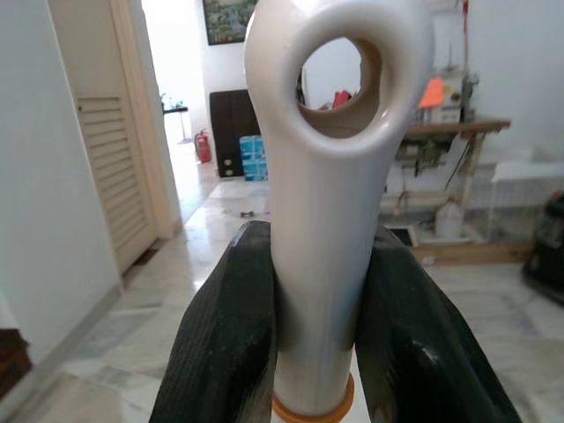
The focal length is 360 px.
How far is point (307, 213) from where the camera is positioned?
63mm

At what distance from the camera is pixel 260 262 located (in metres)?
0.07

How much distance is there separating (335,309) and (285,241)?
1.8 cm

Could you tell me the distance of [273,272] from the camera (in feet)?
0.23

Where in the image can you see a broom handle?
(339, 132)

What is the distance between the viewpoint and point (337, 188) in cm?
6.0

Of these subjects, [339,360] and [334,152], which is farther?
[339,360]

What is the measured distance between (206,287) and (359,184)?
0.123 feet

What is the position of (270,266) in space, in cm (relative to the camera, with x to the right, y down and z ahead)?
(-0.3, 1.1, 6.9)

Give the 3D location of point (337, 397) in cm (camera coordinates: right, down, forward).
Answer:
(1.3, 5.0, 9.4)

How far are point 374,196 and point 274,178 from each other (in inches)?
0.70

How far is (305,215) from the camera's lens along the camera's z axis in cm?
6.3

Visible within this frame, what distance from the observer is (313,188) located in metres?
0.06

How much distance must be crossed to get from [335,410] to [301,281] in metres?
0.05

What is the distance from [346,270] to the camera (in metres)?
0.07

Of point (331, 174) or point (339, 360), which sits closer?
point (331, 174)

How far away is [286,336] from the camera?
0.258 ft
